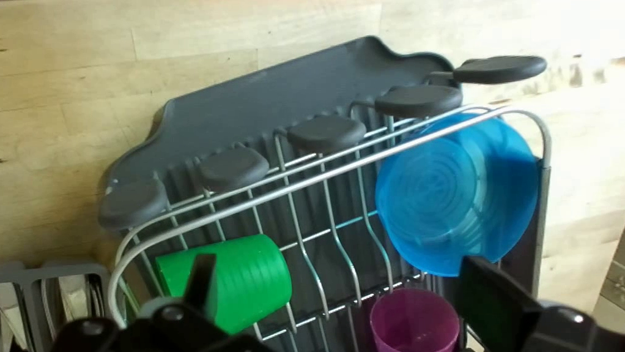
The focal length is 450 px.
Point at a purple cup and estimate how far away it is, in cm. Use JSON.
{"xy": [414, 320], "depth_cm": 43.6}
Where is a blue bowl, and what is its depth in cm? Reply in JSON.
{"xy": [458, 184], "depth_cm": 38.0}
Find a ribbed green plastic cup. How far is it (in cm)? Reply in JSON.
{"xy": [251, 270], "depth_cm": 31.2}
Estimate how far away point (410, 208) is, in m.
0.370
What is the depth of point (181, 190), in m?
0.356
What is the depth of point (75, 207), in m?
0.364
